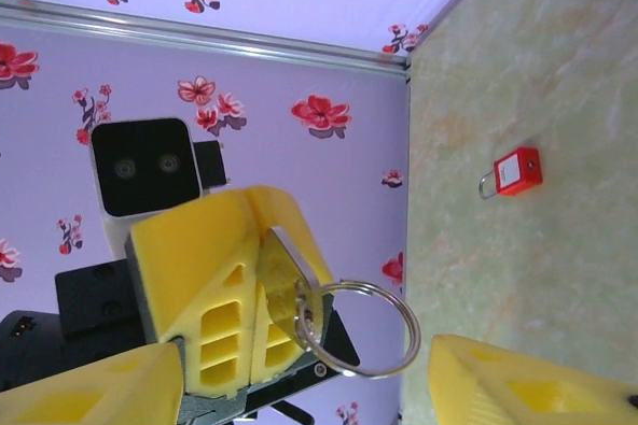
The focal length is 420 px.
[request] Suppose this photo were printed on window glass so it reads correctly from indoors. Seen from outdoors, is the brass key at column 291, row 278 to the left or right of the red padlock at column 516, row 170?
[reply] Right.
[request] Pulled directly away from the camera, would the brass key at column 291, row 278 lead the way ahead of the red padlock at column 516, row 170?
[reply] No.
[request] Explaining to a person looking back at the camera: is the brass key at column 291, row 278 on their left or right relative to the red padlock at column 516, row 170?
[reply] Right.
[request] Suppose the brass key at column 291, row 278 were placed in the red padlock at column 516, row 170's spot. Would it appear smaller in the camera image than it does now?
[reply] Yes.
